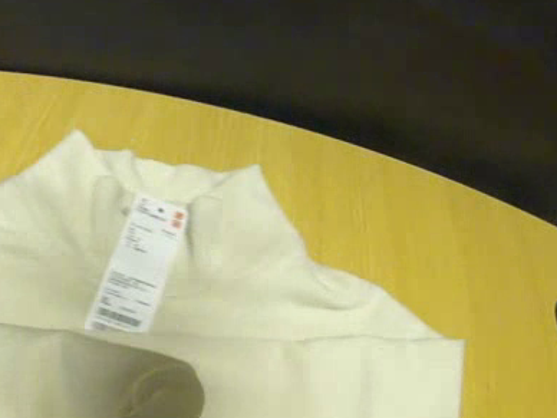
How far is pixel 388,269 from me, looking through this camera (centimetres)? 37.3
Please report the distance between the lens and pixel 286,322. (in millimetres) 301
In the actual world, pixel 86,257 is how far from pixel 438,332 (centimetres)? 28.4
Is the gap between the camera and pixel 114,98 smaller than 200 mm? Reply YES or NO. NO.
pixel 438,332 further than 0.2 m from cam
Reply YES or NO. YES.
